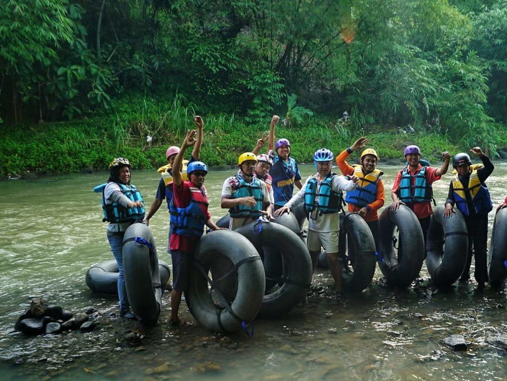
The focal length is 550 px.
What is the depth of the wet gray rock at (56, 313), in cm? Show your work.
Endpoints: (45, 306), (68, 318)
Real span ≈ 26.5 cm
Span in the image = √((68 − 45)² + (318 − 306)²) = 26 px
Distance = focal length × real span / span in the image = 550 × 26.5 / 26 = 560.6 cm
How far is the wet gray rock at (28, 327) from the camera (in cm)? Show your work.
Endpoints: (16, 326), (44, 326)
Real span ≈ 28.1 cm
Span in the image = 44 − 16 = 28 px
Distance = focal length × real span / span in the image = 550 × 28.1 / 28 = 552.0 cm
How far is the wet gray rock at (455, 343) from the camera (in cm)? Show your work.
Endpoints: (442, 342), (466, 342)
Real span ≈ 22.5 cm
Span in the image = 466 − 442 = 24 px
Distance = focal length × real span / span in the image = 550 × 22.5 / 24 = 515.6 cm
